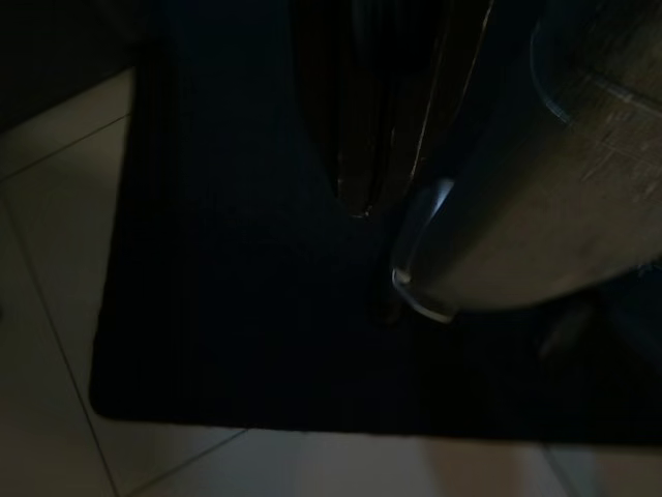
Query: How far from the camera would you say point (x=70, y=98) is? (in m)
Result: The camera is 0.847 meters from point (x=70, y=98).
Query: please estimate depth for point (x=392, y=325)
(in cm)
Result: 65.4 centimeters from the camera.
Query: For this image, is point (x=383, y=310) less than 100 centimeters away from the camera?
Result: Yes.
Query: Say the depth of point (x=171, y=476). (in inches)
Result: It's roughly 25.9 inches from the lens.
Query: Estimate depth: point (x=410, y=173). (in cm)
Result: About 8.1 centimeters.
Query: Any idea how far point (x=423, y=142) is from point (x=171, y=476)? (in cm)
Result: They're about 74.9 centimeters apart.
